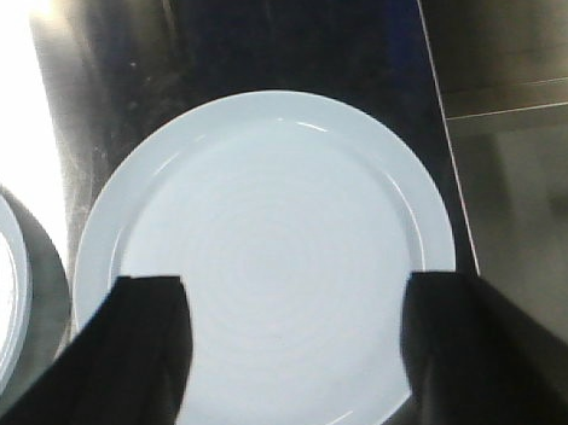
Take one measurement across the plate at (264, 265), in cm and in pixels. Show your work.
True span ~ 18.4 cm
Edges: (157, 132), (387, 418)
Span in pixels = sqrt((387 - 157)**2 + (418 - 132)**2) = 367 px
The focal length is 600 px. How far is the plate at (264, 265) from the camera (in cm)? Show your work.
Depth = focal length * true span / span in pixels = 600 * 18.4 / 367 = 30.1 cm
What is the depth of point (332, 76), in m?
0.356
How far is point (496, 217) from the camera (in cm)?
113.5
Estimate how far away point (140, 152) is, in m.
0.327
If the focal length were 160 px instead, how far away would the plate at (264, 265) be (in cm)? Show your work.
Depth = focal length * true span / span in pixels = 160 * 18.4 / 367 = 8.0 cm
